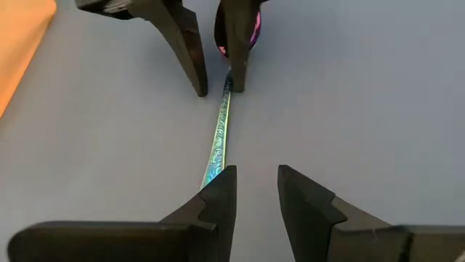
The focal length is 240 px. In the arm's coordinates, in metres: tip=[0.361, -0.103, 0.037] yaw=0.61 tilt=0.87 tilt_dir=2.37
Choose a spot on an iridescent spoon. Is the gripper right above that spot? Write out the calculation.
Iridescent spoon: at (216, 160)
Going straight down, the gripper lands at: (267, 199)
Gap right in the picture ≈ -0.034 m
Gap up in the picture ≈ 0.028 m
Picture right, in the arm's axes = (cos(yaw), sin(yaw)) = (cos(0.61), sin(0.61)) = (0.820, 0.573)
Picture up, in the arm's axes = (-sin(yaw), cos(yaw)) = (-0.573, 0.820)
Move = gap right × picture right + gap up × picture up = -0.034 × (0.820, 0.573) + 0.028 × (-0.573, 0.820) = (-0.044, 0.003) m
Target = tip + move = (0.361, -0.103) + (-0.044, 0.003) = (0.317, -0.100) m
Distance to move = √((-0.044)² + 0.003²) = 0.044 m
Lined up (within 0.02 m)? 0.044 ≥ 0.02, so no
